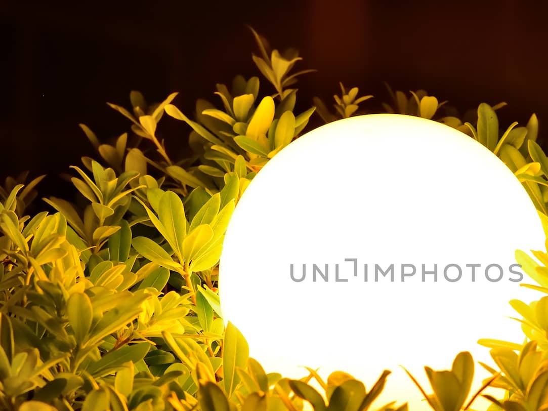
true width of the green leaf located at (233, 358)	22 mm
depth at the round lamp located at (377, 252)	958 mm
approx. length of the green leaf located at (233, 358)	62 mm
